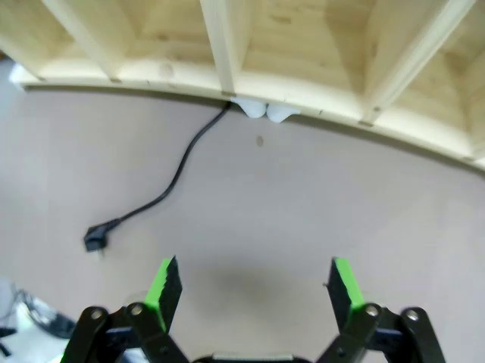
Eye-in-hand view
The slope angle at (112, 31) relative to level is 89 degrees.
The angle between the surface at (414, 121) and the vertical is 88 degrees.
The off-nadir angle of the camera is 13 degrees.
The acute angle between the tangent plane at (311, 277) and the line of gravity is 90 degrees.
